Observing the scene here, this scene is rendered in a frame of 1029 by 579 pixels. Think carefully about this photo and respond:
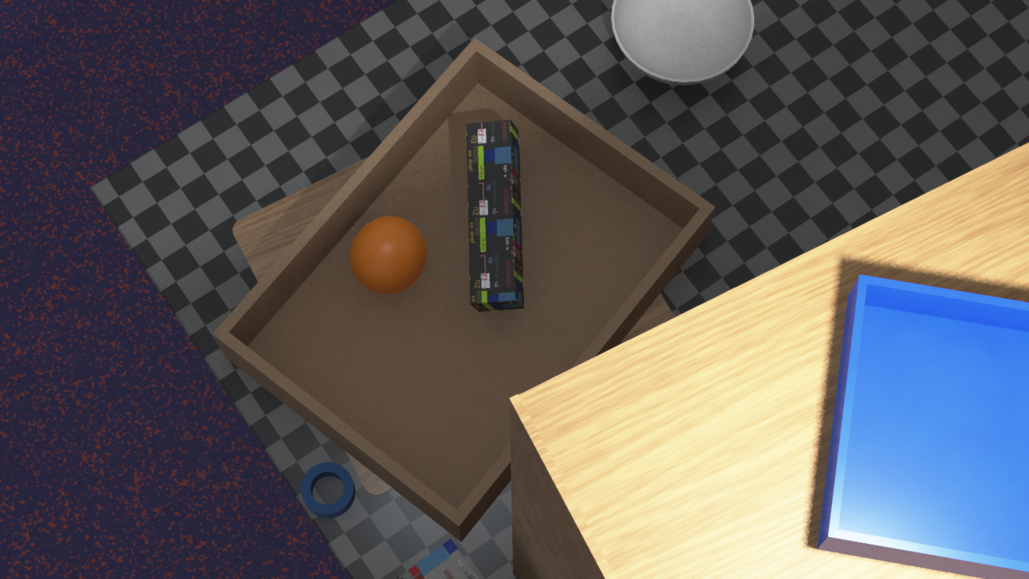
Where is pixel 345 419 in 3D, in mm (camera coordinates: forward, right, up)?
(1673, -166, -127)

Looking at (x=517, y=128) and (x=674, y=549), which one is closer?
(x=674, y=549)

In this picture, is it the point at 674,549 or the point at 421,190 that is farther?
the point at 421,190

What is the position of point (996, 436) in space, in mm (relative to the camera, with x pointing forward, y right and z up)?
(1041, 293, -90)

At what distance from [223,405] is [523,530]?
3.898ft

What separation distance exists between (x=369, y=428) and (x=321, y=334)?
10.8cm

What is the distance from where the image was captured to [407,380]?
5.532ft

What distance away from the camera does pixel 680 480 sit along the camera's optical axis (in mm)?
1035

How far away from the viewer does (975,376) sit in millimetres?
1054

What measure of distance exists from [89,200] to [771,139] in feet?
3.923

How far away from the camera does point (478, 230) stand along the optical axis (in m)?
1.681

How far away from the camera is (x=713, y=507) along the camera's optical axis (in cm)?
103.0

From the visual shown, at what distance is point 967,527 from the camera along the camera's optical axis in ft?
3.354

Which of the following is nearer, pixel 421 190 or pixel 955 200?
pixel 955 200

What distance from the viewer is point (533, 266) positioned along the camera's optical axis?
1.726m

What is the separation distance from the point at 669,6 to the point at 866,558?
92.6 cm

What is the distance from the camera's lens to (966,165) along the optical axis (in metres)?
1.764

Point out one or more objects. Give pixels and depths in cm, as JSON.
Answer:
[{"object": "box", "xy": [495, 216], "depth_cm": 168.0}]
